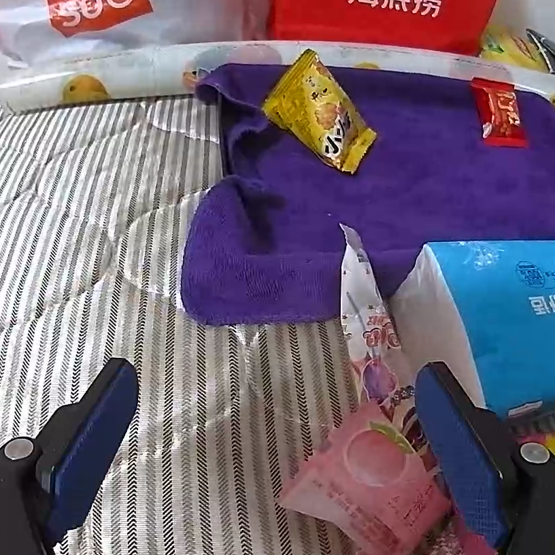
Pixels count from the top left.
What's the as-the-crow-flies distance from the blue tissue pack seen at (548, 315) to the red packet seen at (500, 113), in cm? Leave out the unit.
25.4
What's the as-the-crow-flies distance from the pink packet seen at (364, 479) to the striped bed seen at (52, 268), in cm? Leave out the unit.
20.3
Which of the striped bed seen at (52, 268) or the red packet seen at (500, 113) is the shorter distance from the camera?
striped bed
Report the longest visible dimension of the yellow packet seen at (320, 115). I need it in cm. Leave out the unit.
8.5
